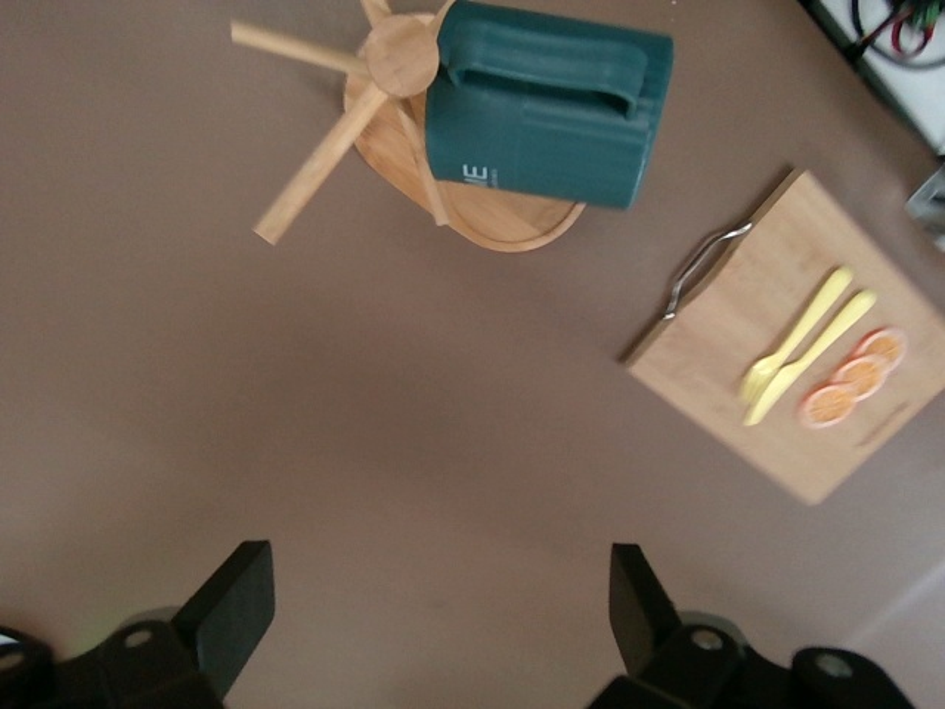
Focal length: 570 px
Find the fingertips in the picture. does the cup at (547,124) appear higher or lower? higher
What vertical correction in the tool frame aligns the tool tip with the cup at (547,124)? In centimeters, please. up 15.2
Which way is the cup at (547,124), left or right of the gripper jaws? right
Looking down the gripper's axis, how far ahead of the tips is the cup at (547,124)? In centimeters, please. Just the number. 8.2
